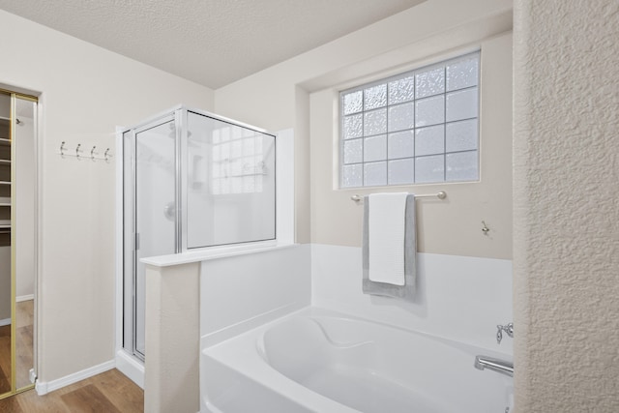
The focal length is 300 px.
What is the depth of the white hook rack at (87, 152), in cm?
216.6
